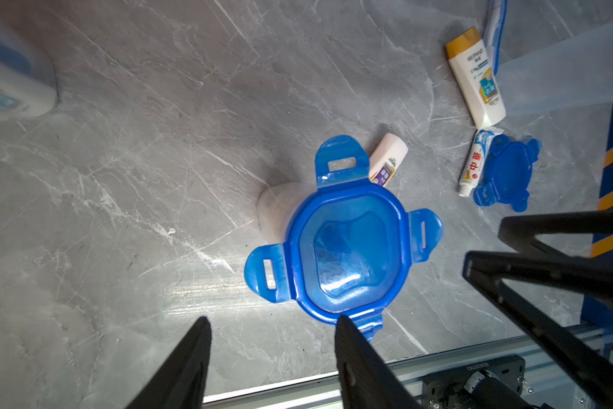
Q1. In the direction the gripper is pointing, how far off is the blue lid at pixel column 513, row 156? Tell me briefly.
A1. Still 27.0cm.

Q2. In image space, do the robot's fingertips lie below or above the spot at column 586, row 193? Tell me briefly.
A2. The robot's fingertips appear below the spot at column 586, row 193 in the 2D image.

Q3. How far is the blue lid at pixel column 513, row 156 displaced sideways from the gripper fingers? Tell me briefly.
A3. Probably 35.3cm to the right.

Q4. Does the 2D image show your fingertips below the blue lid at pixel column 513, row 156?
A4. Yes.

